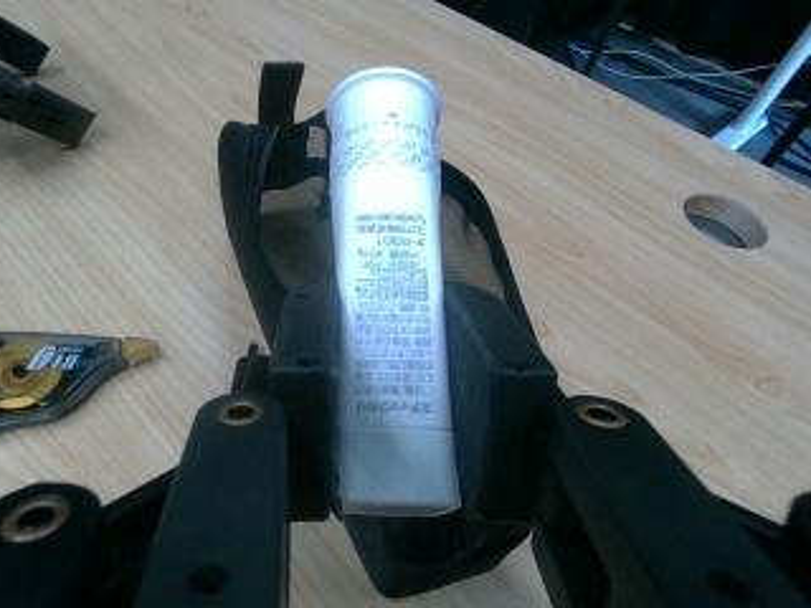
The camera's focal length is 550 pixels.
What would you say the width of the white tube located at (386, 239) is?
2.0 centimetres.
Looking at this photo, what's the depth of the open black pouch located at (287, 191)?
28.9 centimetres.
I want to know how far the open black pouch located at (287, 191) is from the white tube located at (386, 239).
18.8 centimetres.
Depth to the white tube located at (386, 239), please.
11.0 centimetres.
